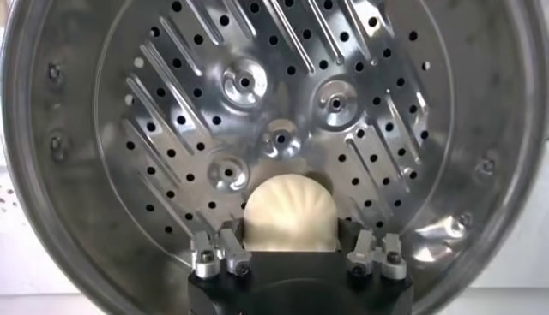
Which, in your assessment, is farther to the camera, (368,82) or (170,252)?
(170,252)

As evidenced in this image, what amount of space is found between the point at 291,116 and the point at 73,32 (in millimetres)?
148

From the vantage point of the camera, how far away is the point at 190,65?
0.680 feet

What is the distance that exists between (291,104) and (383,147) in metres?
0.086

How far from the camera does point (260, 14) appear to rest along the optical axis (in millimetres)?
198

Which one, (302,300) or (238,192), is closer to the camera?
(302,300)

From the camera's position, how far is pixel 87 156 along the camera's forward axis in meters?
0.201

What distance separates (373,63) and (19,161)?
233 millimetres

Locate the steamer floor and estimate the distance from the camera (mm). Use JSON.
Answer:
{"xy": [283, 95], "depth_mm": 216}

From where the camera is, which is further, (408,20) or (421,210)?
(421,210)

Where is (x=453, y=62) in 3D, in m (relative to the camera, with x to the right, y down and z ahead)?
(0.131, -0.071, 0.207)

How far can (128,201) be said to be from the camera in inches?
8.99

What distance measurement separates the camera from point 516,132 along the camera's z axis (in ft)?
0.555

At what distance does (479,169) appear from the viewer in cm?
19.8

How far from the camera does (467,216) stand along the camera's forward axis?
0.199 meters

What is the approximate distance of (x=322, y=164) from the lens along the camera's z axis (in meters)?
0.234

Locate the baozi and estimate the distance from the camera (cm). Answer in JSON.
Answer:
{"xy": [291, 214], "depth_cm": 21.9}

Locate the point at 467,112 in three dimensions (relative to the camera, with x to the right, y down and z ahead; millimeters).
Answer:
(143, -35, 210)
